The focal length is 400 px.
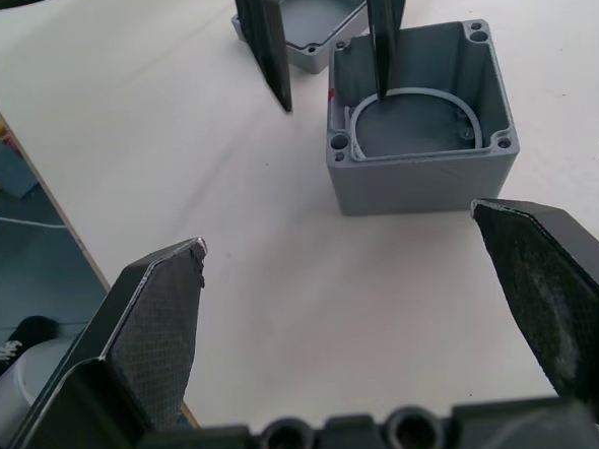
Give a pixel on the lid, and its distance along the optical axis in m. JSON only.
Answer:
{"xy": [314, 15], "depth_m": 0.269}

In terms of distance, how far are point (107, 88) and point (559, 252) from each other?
0.28 metres

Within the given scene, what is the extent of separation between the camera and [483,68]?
171 mm

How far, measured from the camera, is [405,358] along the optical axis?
0.16m

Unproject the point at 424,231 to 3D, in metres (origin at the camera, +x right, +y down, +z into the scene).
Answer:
(0.059, 0.003, 0.186)

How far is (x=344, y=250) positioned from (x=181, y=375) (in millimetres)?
116

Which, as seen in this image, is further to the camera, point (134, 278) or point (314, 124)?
point (314, 124)

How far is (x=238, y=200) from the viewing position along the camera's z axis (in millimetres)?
208

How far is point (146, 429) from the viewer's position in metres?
0.07

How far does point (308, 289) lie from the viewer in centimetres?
17.9

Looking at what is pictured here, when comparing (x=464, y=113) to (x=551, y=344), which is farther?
(x=464, y=113)

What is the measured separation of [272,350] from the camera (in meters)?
0.17

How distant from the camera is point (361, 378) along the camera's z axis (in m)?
0.16

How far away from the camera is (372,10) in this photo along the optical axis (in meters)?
0.15

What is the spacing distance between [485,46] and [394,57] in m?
0.04

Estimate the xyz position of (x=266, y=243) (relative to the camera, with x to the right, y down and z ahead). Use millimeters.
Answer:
(-16, 9, 193)

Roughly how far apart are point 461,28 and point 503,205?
0.384 ft

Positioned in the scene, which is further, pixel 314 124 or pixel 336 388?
pixel 314 124
